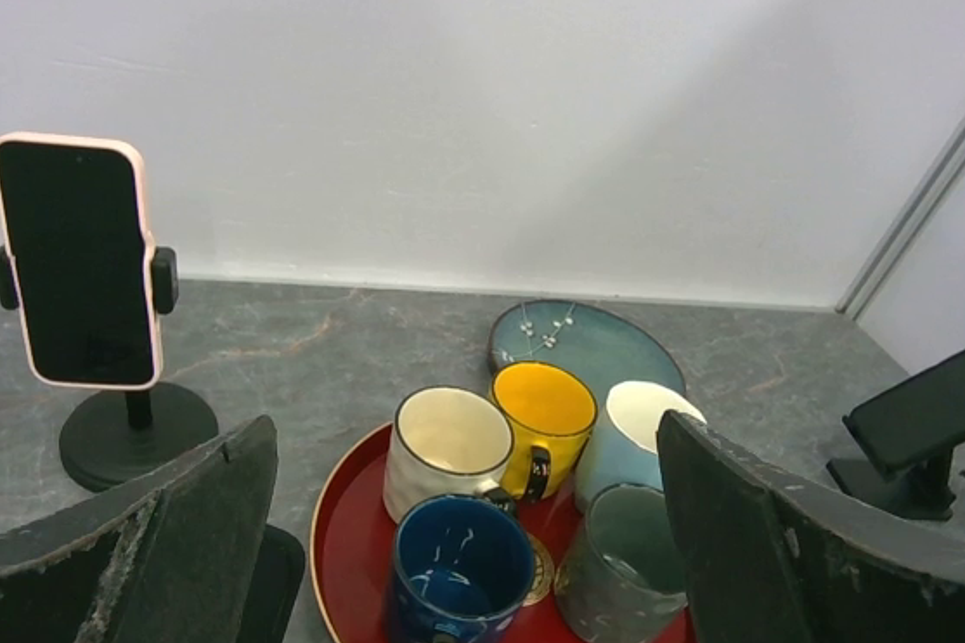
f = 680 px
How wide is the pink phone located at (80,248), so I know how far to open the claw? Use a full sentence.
The physical width of the pink phone located at (80,248) comes out to 79mm.
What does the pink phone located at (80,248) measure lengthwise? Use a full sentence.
The longest measurement of the pink phone located at (80,248) is around 151mm.
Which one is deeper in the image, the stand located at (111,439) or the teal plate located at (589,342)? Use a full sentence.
In this photo, of the teal plate located at (589,342) and the stand located at (111,439), the more distant one is the teal plate.
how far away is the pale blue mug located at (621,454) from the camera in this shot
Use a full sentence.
The pale blue mug located at (621,454) is at a depth of 499mm.
